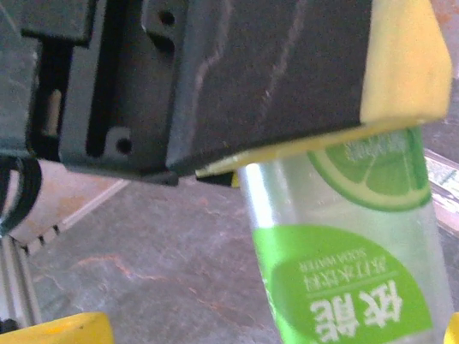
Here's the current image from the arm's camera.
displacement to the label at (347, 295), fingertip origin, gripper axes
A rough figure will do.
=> Right by 2 centimetres, then up by 1 centimetre, then forward by 0 centimetres.
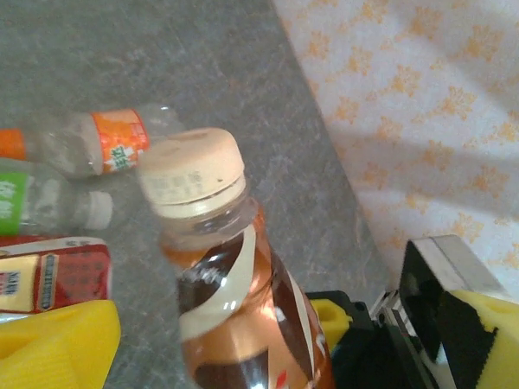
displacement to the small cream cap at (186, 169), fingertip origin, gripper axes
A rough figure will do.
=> Left by 3 centimetres, then up by 3 centimetres, then forward by 3 centimetres.
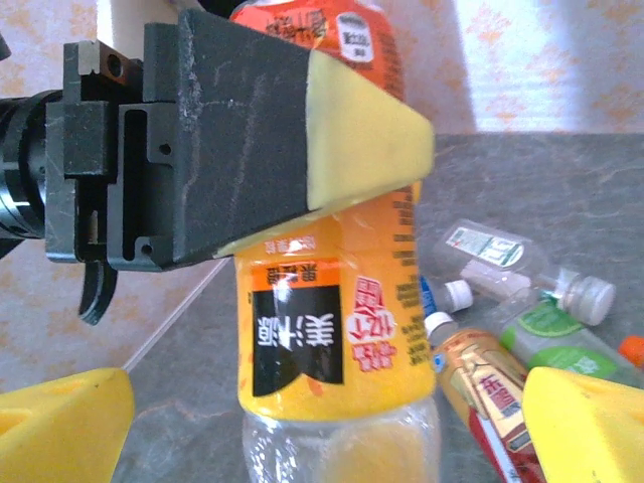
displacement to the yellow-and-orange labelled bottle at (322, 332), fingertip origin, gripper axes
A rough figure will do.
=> Left by 0 centimetres, then up by 0 centimetres, then forward by 2 centimetres.
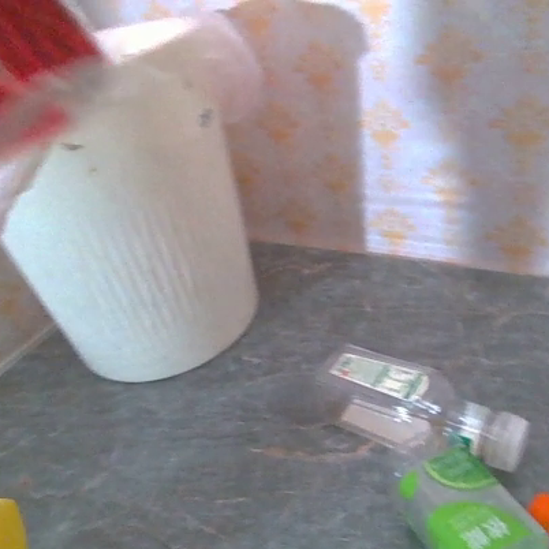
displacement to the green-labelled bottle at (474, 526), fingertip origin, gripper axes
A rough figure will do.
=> Right by 11 centimetres, then down by 17 centimetres, then forward by 16 centimetres.
